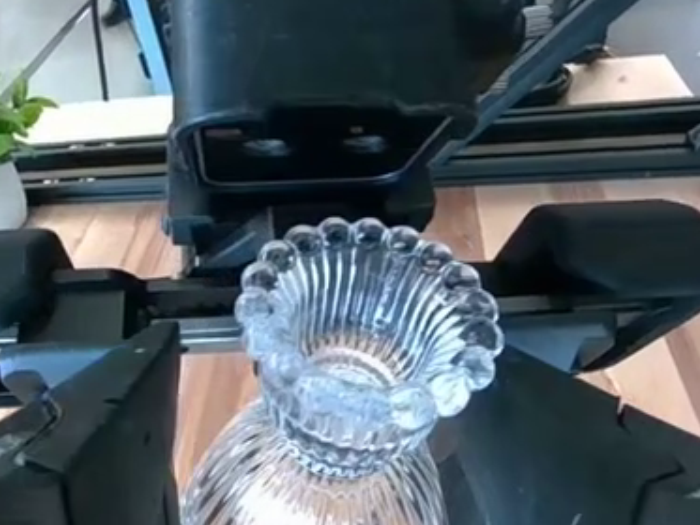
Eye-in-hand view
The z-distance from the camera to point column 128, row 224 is 49 cm.
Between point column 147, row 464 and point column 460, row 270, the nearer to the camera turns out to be point column 147, row 464.
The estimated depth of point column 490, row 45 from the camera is 11 cm.
